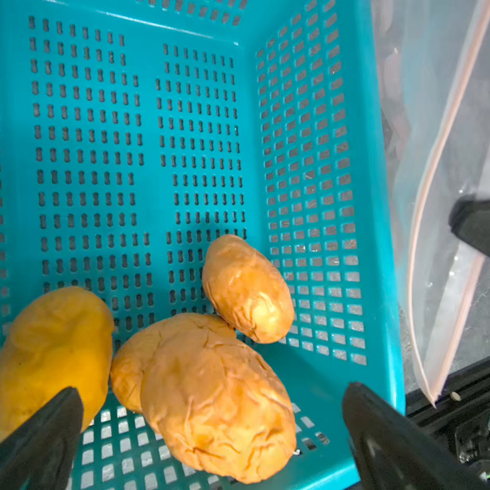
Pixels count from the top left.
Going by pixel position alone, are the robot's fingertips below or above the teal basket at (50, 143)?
below

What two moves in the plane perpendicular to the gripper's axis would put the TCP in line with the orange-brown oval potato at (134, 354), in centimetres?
left 4.7; down 4.6

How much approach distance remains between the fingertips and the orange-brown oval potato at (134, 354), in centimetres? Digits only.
6.3

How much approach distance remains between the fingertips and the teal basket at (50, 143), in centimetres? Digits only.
14.8

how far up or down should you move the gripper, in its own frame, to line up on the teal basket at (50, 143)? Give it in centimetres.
up 6.0

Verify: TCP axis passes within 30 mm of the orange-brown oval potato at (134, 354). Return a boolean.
false

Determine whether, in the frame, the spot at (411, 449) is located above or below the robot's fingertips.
below

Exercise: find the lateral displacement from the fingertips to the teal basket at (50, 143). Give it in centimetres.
left 11.6

